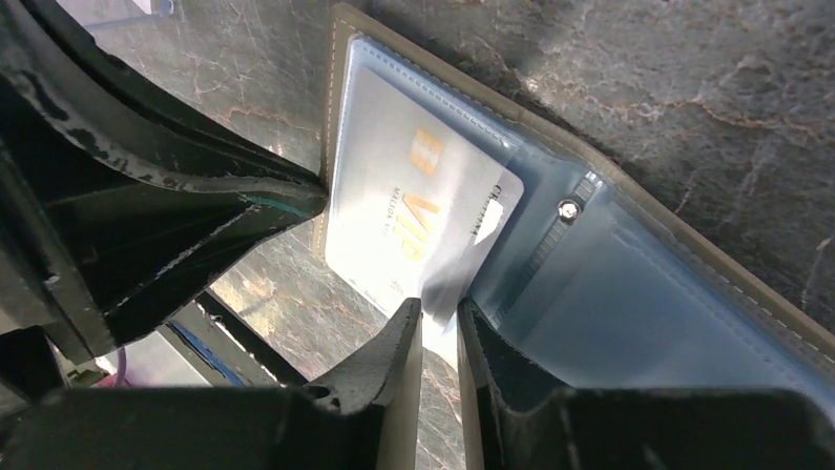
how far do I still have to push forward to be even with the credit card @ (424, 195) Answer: About 0.4 in, forward only.
